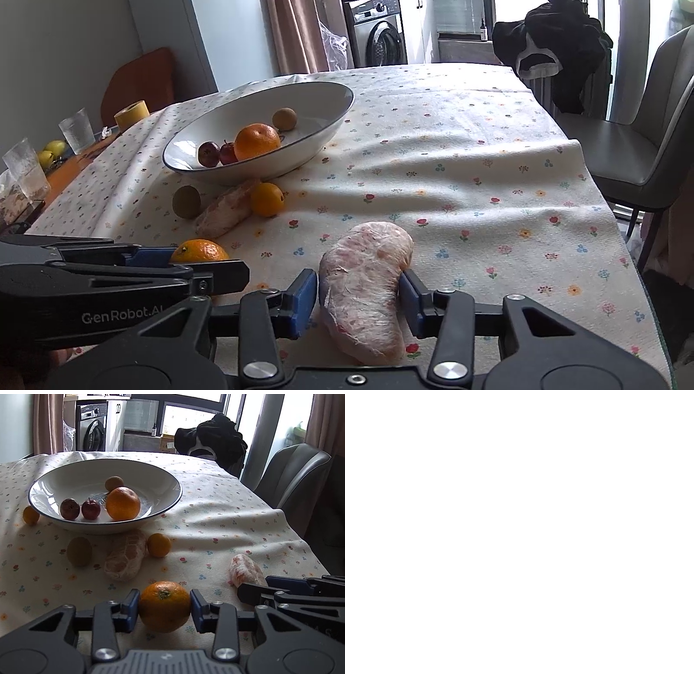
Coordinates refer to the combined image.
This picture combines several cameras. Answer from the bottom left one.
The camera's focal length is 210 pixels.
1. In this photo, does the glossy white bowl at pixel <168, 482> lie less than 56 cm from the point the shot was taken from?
Yes.
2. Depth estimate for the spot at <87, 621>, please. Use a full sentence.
Measured from the camera, the spot at <87, 621> is 8.5 cm away.
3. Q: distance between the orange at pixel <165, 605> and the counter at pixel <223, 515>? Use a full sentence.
In the real scene, the orange at pixel <165, 605> and the counter at pixel <223, 515> are separated by 21.1 cm, point to point.
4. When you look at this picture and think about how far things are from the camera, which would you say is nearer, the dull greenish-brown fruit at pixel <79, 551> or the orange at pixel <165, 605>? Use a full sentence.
Looking at the dull greenish-brown fruit at pixel <79, 551> and the orange at pixel <165, 605>, what sits nearer the lens is the orange.
